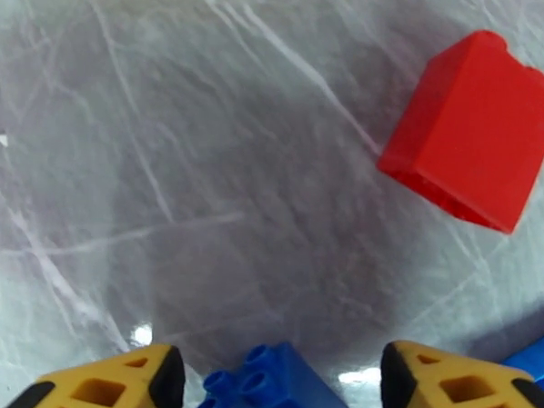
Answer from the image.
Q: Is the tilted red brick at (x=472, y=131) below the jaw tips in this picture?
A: No.
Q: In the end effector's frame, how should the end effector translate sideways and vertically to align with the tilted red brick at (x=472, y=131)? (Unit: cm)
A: It's 4.0 cm to the right and 5.7 cm up.
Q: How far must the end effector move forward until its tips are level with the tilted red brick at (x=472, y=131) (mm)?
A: That'd be 14 mm.
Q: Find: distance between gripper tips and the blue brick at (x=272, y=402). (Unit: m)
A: roughly 0.015 m
